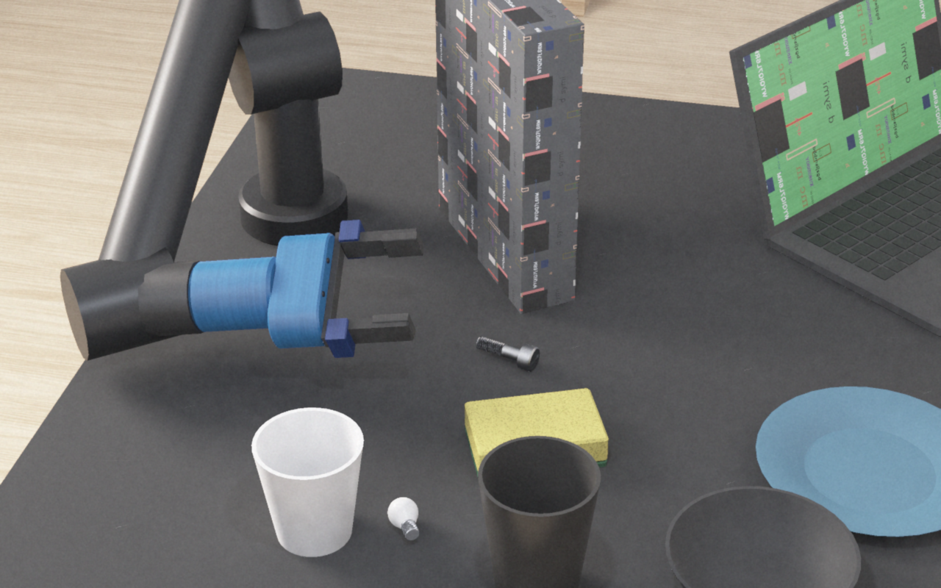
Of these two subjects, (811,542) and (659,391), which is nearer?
(811,542)

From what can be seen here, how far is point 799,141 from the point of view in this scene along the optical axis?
5.463 ft

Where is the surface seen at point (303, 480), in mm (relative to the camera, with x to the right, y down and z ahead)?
(-122, 137, 1252)

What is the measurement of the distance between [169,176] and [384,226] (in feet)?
0.905

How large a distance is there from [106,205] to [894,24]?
1.816 metres

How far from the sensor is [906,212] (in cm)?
169.0

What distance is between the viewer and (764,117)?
1.630 meters

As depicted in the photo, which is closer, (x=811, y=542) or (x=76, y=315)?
(x=811, y=542)

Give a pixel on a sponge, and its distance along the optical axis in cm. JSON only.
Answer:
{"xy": [536, 419], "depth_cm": 140.1}

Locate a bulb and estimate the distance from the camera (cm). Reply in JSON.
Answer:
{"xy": [404, 517], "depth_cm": 132.2}

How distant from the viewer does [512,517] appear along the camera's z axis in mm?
1190

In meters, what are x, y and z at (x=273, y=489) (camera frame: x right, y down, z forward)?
(-0.147, 0.146, 1.272)

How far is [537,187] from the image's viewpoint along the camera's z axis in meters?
1.502

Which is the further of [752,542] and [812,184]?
[812,184]

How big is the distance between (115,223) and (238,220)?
24.2cm

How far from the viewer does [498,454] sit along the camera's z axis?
4.083 feet

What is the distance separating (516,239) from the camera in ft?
5.049

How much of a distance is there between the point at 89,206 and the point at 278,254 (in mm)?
1809

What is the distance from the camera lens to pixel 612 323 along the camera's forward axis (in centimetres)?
156.1
